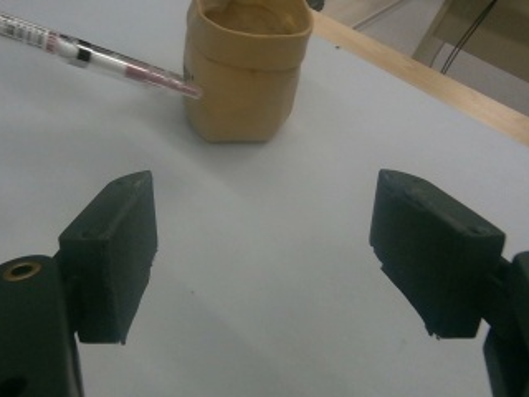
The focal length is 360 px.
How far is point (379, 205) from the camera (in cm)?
9.3
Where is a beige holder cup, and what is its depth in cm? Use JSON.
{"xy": [248, 35], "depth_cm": 17.0}
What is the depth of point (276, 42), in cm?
17.4
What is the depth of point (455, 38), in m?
1.212
